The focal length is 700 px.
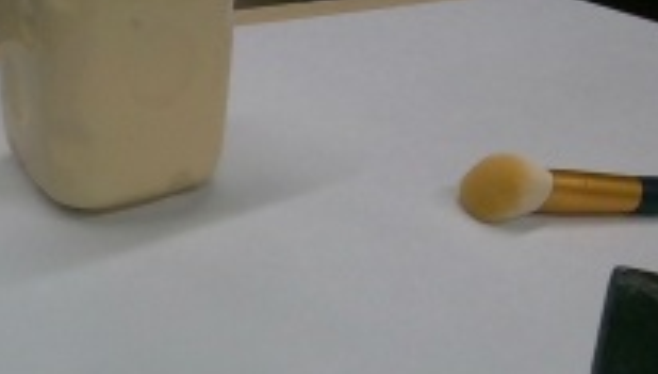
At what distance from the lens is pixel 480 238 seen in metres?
0.31

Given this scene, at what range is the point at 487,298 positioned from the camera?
0.887ft

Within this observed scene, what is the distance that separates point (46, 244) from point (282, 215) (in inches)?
3.96

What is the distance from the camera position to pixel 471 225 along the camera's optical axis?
1.045 ft

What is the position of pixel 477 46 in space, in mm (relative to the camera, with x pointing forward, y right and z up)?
(557, 107, 103)

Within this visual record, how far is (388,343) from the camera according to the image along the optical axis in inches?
9.38

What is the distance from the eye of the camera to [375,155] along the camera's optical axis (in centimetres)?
36.8

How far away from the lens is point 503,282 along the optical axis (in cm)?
28.2

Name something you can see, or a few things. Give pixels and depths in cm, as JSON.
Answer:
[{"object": "cup", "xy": [116, 55], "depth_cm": 24.6}, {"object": "loose brush", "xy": [637, 193], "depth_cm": 33.8}]

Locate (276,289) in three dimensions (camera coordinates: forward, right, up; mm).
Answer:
(255, -20, -38)

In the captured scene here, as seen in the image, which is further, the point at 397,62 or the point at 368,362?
the point at 397,62

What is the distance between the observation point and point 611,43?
602 mm

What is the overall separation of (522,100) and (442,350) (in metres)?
0.26

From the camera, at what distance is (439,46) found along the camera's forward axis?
1.792ft

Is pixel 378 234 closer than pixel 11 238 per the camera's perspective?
No

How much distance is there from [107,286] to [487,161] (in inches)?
6.94

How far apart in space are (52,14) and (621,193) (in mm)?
253

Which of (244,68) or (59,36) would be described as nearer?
(59,36)
